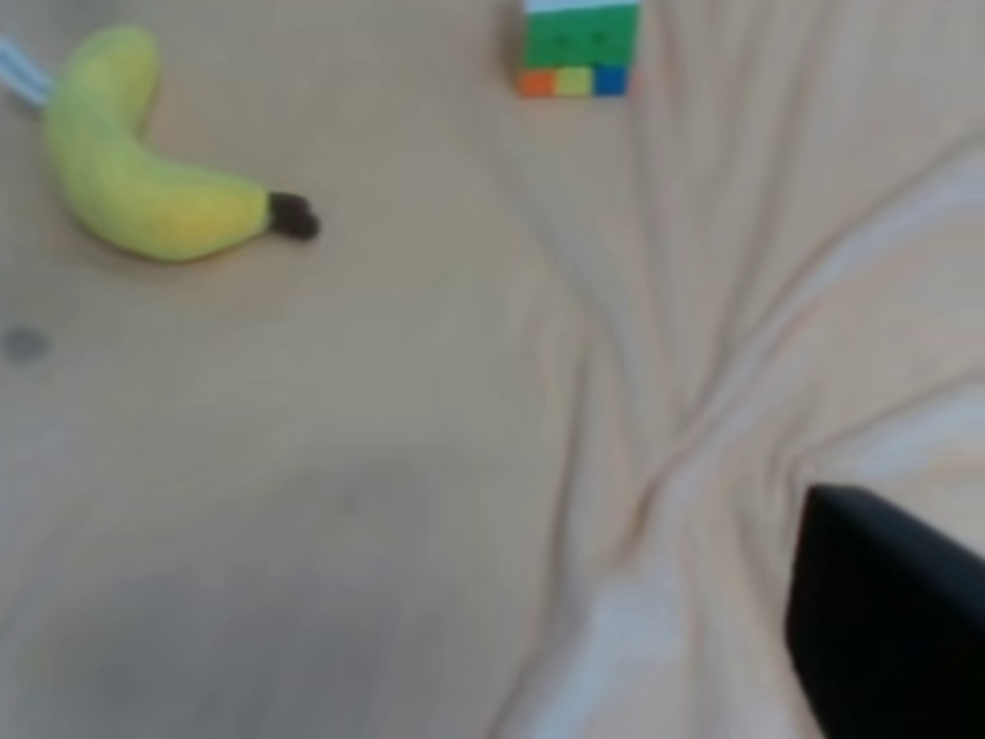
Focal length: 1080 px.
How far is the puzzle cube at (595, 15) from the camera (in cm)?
50.8
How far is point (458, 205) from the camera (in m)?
0.518
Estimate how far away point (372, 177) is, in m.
0.536
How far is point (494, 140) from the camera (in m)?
0.542
